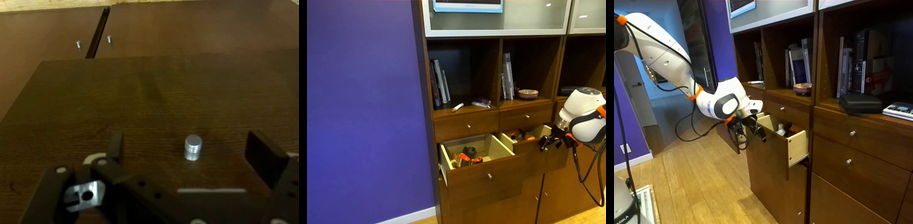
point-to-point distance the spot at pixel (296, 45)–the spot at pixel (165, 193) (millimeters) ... 694
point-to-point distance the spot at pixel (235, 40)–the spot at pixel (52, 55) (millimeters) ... 519
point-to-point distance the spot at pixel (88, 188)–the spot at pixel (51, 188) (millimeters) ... 22
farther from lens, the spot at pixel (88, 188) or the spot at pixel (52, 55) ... spot at pixel (52, 55)
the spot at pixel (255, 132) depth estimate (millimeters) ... 152
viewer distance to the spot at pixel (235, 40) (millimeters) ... 660
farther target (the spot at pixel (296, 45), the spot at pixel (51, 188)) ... spot at pixel (296, 45)
